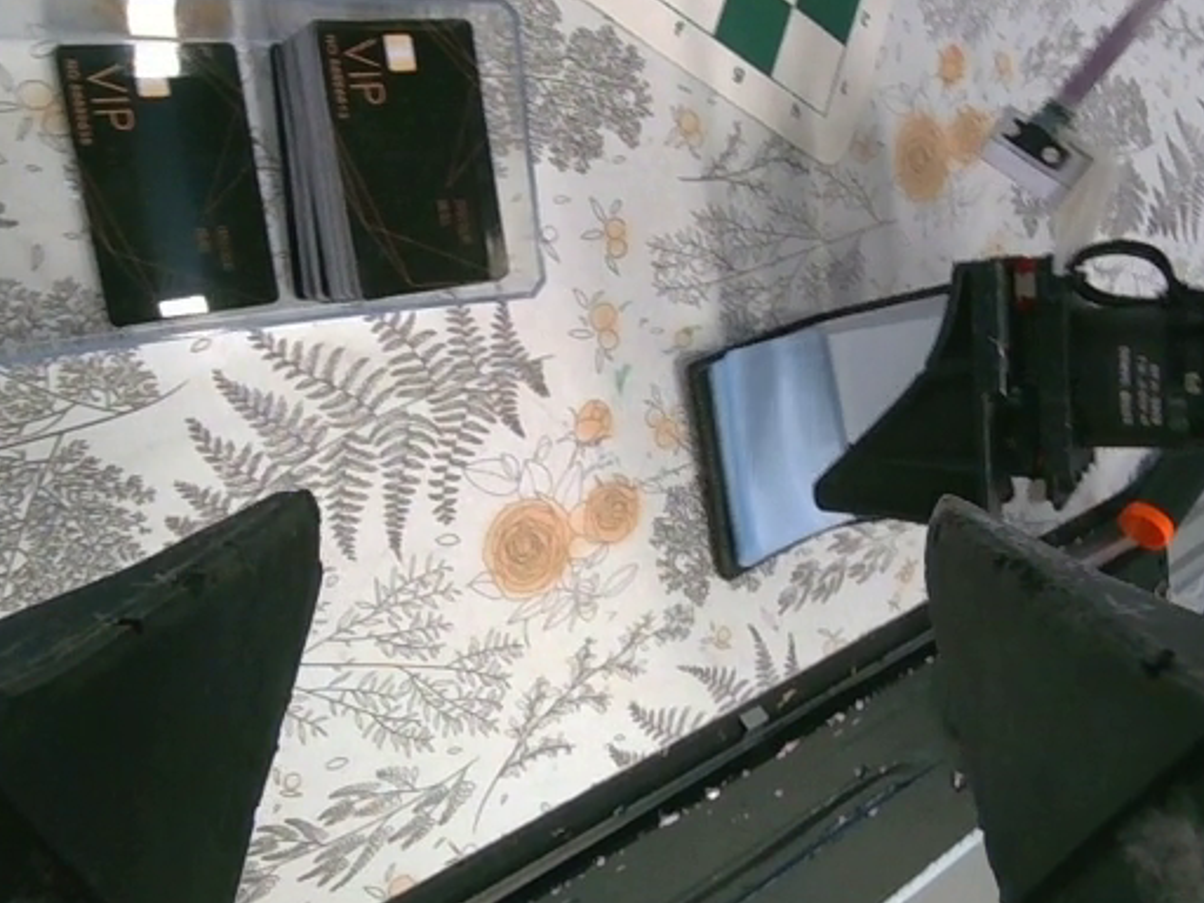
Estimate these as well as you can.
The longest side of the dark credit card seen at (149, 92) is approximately 3 inches.
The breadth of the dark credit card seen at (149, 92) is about 2 inches.
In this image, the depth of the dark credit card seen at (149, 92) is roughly 12 inches.
